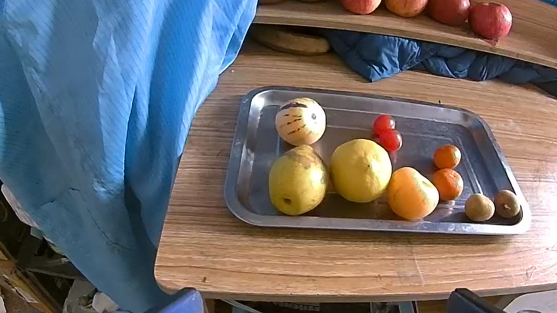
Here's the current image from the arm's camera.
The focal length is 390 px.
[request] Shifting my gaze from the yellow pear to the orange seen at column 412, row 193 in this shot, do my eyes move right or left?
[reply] right
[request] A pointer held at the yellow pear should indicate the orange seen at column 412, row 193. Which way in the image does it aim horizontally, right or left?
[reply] right
